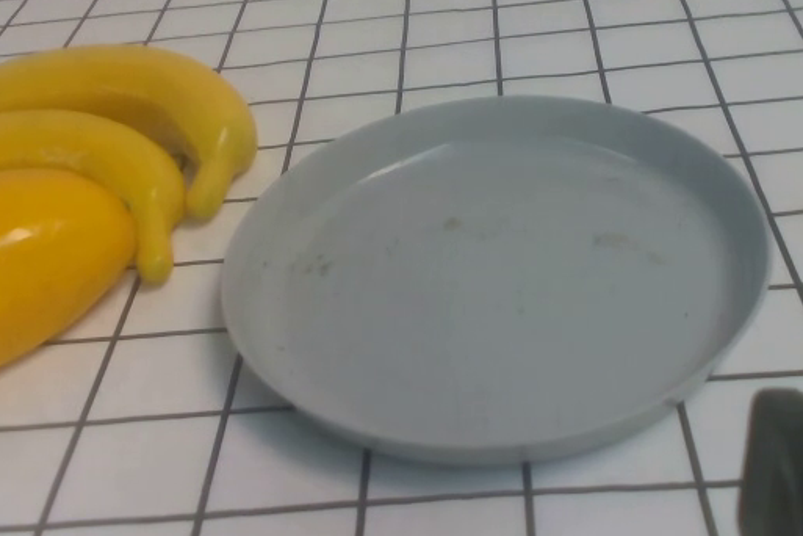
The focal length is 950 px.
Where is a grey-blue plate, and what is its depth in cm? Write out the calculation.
Position in the image: (501, 275)
Edges: (222, 294), (768, 267)
Size in pixels = √((768 - 222)² + (294 - 267)²) = 547 px
Actual size ≈ 18.8 cm
Distance from the camera = focal length · actual size / size in pixels = 950 · 18.8 / 547 = 32.7 cm
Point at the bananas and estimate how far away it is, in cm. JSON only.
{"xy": [104, 88], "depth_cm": 43.8}
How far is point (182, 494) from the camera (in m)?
0.294
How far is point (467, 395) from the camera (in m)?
0.308
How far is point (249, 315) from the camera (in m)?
0.338
